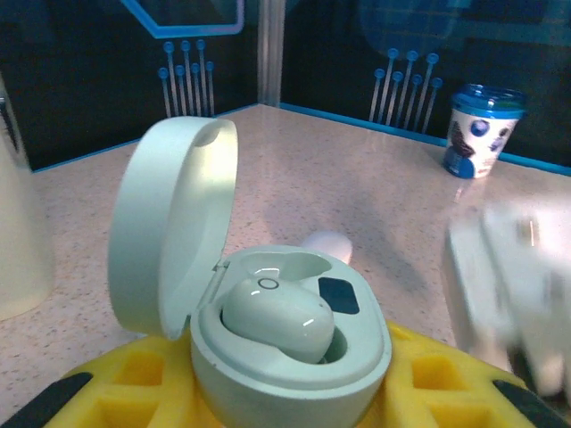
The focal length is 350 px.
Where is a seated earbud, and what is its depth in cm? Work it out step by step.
Position in the image: (268, 311)
Endpoints: (228, 293), (331, 336)
Span in pixels = sqrt((331 - 228)^2 + (336 - 293)^2) = 112 px
Physical span ≈ 2.0 cm
Distance = focal length * physical span / span in pixels = 350 * 2.0 / 112 = 6.2 cm
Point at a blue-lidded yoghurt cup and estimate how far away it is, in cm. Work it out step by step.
Position in the image: (486, 111)
Endpoints: (478, 177), (491, 87)
Span in pixels = sqrt((491 - 478)^2 + (177 - 87)^2) = 91 px
Physical span ≈ 12.0 cm
Distance = focal length * physical span / span in pixels = 350 * 12.0 / 91 = 46.2 cm
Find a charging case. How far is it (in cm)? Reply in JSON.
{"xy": [171, 278], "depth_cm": 7.0}
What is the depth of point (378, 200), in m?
0.42
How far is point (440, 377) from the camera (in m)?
0.07
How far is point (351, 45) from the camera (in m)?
0.69
